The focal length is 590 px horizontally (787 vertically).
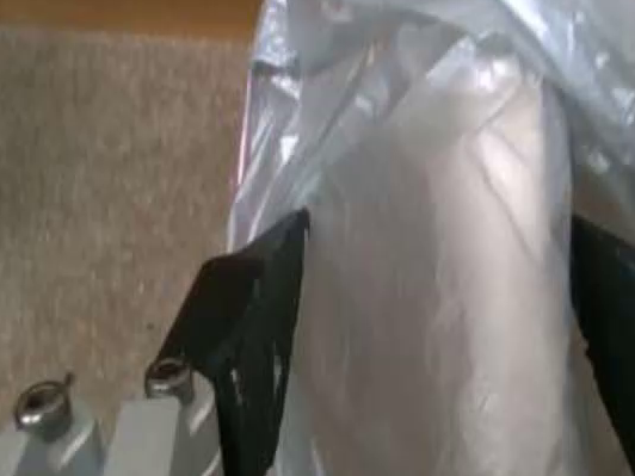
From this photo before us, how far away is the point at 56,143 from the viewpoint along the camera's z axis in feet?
1.346

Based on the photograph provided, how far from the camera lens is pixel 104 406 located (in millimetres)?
349

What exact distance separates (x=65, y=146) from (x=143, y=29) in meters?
0.082

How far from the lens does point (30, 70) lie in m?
0.430

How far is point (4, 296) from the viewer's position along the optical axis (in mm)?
375

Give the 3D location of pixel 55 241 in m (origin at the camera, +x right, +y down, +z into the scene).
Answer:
(-0.163, 0.002, 0.386)

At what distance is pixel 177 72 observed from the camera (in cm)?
42.6

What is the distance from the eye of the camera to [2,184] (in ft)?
1.316

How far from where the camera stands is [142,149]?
40.7cm

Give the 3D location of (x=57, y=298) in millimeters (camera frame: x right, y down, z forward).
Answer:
(-157, 28, 373)

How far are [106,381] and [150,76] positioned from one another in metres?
0.164

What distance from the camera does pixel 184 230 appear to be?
1.269 ft

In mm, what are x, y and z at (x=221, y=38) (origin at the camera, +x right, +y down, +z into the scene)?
(-67, -107, 430)

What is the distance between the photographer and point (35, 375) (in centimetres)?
35.7
